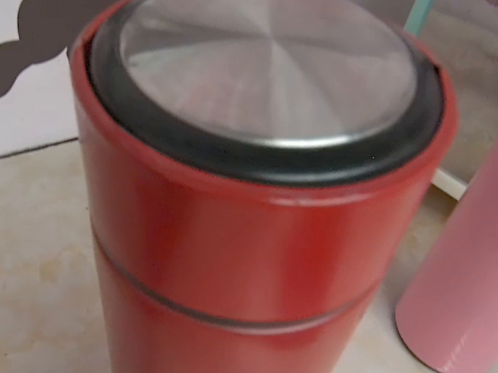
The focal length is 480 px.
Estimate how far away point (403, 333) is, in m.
0.301
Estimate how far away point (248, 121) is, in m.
0.068
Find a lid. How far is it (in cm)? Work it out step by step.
Position in the image: (251, 75)
Edges: (92, 46), (440, 115)
Span in the image = sqrt((440 - 92)^2 + (115 - 46)^2) = 355 px
Physical span ≈ 5.6 cm
Depth = focal length * physical span / span in the image = 480 * 5.6 / 355 = 7.6 cm
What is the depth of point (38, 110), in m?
0.406
